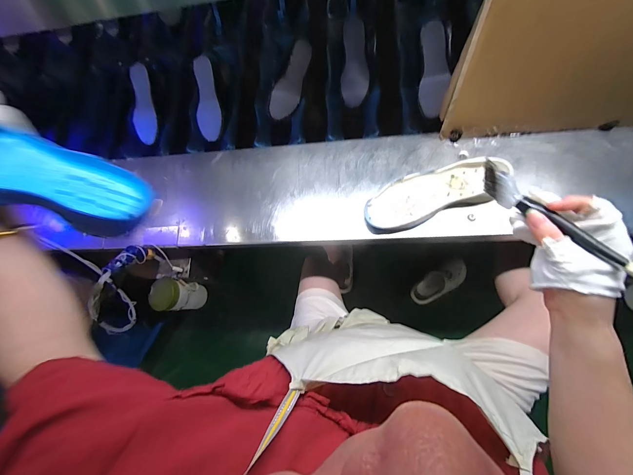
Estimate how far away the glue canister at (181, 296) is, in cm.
71.5
